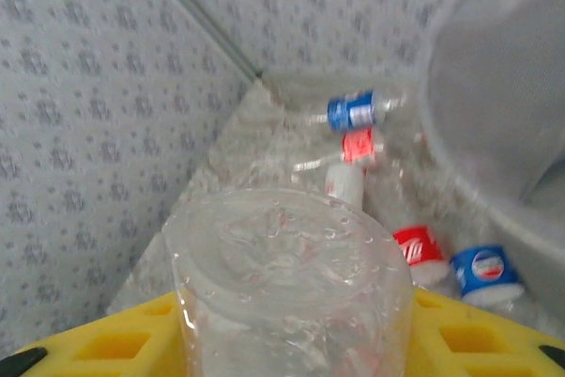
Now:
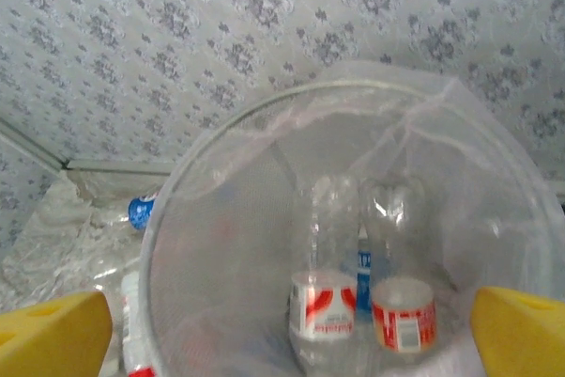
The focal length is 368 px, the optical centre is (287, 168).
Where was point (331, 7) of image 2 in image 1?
out of view
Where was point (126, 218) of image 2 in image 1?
[322, 117]
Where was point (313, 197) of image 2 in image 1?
out of view
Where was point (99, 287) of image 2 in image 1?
[294, 178]
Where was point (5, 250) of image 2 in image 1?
[209, 145]
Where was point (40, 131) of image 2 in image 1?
[244, 38]
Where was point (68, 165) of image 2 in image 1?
[262, 76]
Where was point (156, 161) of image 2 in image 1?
[350, 71]
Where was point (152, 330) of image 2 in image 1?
[445, 148]
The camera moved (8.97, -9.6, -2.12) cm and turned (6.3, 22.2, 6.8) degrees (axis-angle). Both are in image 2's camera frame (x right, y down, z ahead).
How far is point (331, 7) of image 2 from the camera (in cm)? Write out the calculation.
Match in image 1: out of view, so can't triangulate
Depth: about 36.2 cm
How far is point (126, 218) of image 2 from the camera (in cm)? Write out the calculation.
Match in image 1: (322, 117)
Lens distortion: small
With the camera's turn undone = (322, 117) rotated by (-6.3, -22.2, -6.8) degrees = (173, 162)
Disparity in y = 162 - 218 = -56 px
Pixels from centre = 162 - 168 = -6 px
Depth = (focal length * move down - pixels from centre * move ahead) / disparity = (368 * (-9.6) - (-6) * (-2.12)) / (-56) = (-3532.8 - 12.72) / (-56) = -3545.52 / (-56) = 63.3 cm
